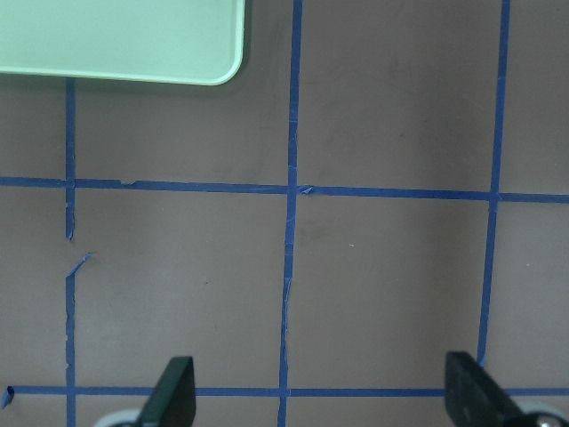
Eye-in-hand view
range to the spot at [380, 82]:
46.3 cm
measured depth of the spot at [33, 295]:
45.8 cm
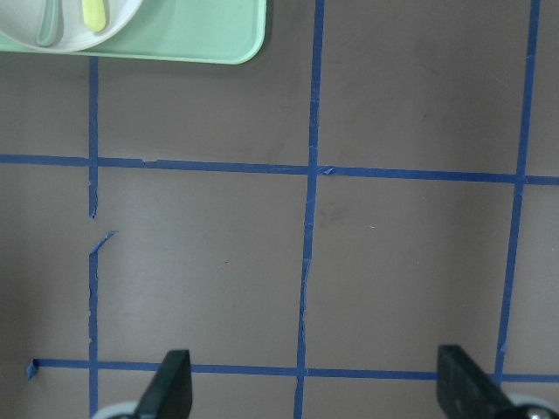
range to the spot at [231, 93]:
44.4 cm
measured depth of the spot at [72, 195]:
45.2 cm
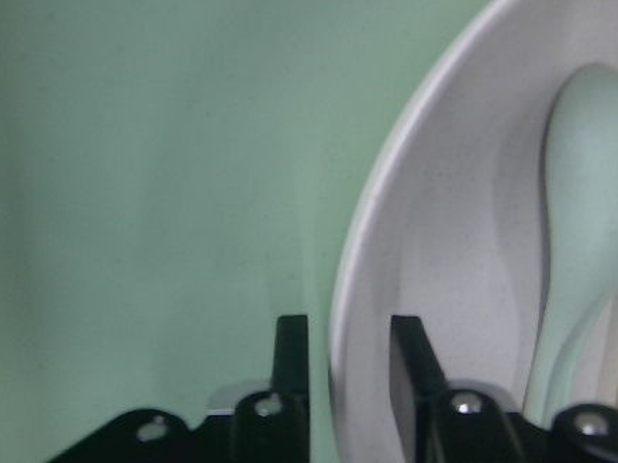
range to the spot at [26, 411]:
14.6 cm
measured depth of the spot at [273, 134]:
14.5 cm
